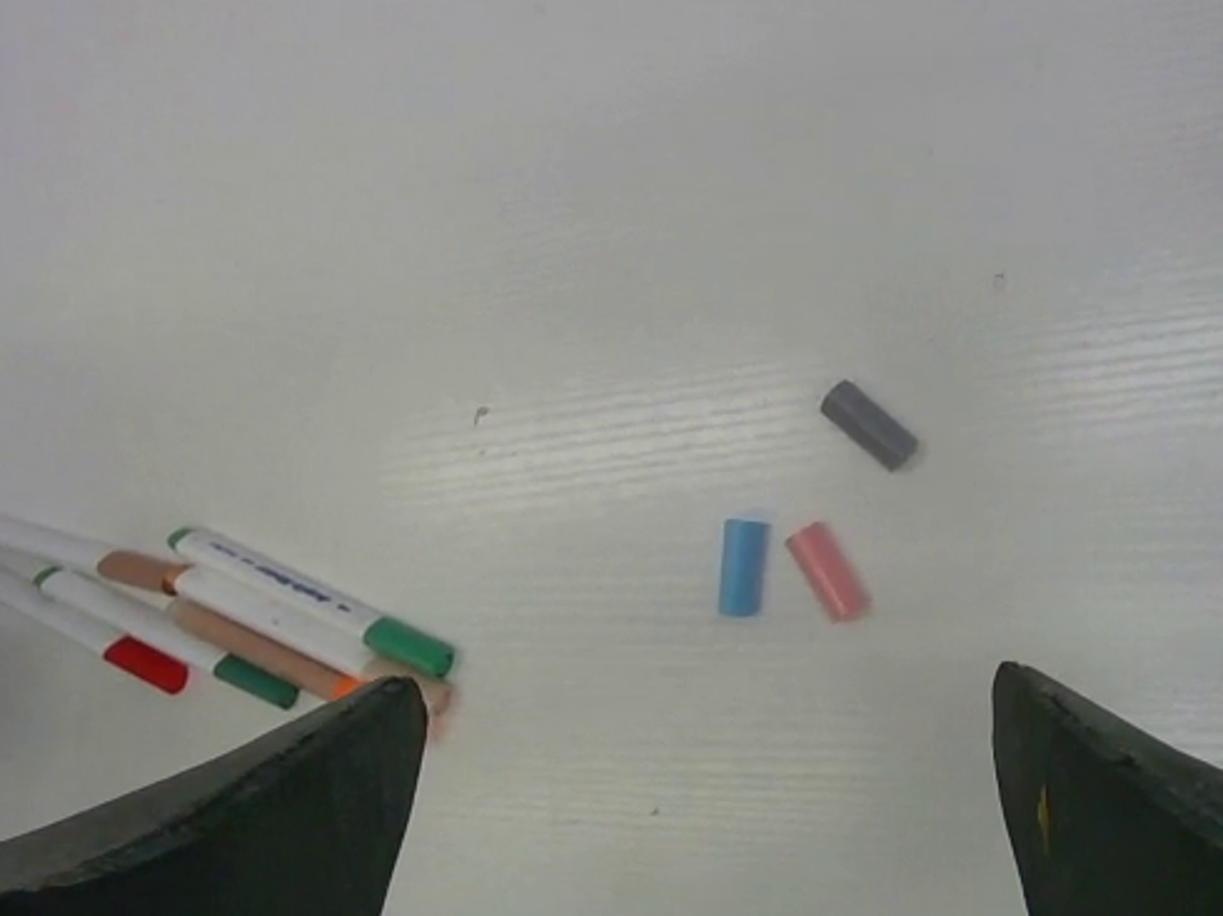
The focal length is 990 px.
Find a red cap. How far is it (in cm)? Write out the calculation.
Location: (814, 547)
Endpoints: (802, 529), (855, 616)
Span in pixels = √((855 - 802)² + (616 - 529)²) = 102 px
Real span ≈ 3.2 cm
Distance = focal length · real span / span in pixels = 990 · 3.2 / 102 = 31.1 cm
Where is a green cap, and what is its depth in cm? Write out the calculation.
Location: (393, 637)
Endpoints: (370, 628), (451, 666)
Span in pixels = √((451 - 370)² + (666 - 628)²) = 89 px
Real span ≈ 3.3 cm
Distance = focal length · real span / span in pixels = 990 · 3.3 / 89 = 36.7 cm
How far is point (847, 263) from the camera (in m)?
0.307
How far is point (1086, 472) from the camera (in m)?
0.293
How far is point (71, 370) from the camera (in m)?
0.385
